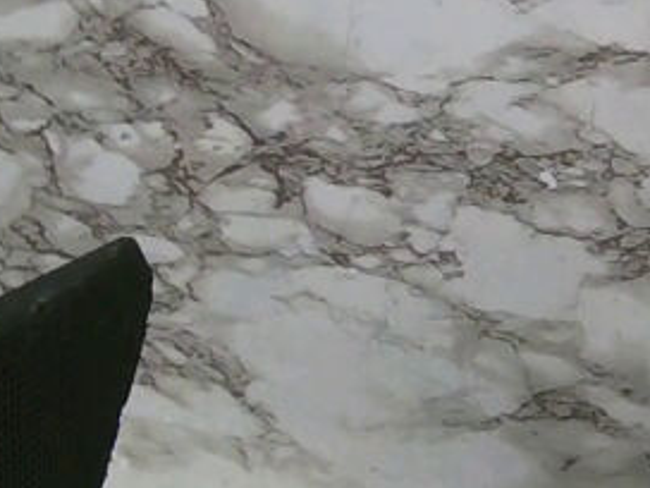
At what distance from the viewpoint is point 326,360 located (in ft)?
1.131

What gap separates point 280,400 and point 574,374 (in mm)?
110

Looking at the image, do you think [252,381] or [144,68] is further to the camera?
[144,68]

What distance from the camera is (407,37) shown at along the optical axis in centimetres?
39.4

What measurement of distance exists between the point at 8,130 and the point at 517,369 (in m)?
0.207

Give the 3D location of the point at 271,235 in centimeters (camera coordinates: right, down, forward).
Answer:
(-1.9, -0.4, 35.8)

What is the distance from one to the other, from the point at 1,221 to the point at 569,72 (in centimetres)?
23.4

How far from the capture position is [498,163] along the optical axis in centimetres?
37.9

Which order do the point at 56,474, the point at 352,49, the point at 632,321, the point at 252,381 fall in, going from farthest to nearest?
1. the point at 352,49
2. the point at 632,321
3. the point at 252,381
4. the point at 56,474

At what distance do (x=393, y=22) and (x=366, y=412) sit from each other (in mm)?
164

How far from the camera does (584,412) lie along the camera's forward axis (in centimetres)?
34.8

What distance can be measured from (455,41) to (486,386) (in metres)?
0.147

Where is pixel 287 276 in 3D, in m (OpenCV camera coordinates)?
(-0.013, 0.011, 0.353)

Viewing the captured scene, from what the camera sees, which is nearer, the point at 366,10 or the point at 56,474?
the point at 56,474

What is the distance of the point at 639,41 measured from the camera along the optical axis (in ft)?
1.338

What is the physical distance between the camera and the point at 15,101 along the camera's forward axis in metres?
0.364

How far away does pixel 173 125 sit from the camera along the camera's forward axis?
36.8 cm

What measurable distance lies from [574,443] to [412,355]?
6.8 cm

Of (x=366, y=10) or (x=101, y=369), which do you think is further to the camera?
(x=366, y=10)

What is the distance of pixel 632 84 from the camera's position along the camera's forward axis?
39.9 centimetres

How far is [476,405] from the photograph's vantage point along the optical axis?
34.4 centimetres

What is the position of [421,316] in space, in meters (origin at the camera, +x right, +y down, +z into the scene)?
(0.037, 0.027, 0.353)

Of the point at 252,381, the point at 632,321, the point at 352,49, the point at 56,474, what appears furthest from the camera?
the point at 352,49
